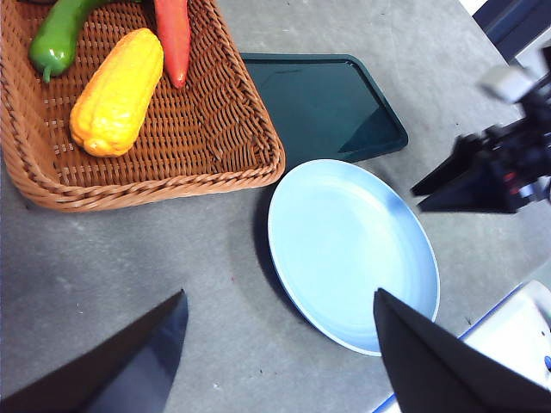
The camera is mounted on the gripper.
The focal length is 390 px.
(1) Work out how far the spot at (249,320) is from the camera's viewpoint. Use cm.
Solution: About 31.9 centimetres.
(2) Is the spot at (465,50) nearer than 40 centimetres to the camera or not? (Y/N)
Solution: N
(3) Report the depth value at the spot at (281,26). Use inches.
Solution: Close to 21.3 inches.
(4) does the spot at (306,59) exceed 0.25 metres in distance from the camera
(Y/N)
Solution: Y
